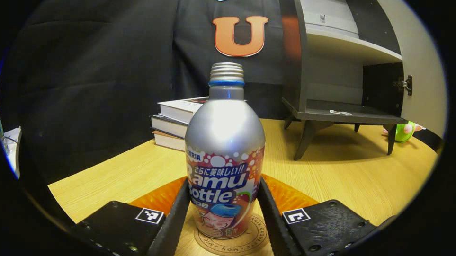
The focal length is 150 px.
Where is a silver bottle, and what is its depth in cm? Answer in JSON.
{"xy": [224, 152], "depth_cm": 8.6}
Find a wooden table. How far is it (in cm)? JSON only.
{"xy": [343, 166], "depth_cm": 25.8}
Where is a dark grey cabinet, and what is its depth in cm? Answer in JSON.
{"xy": [295, 33], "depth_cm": 27.0}
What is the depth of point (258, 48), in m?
0.702
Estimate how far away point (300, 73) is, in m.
0.263
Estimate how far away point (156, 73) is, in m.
0.743
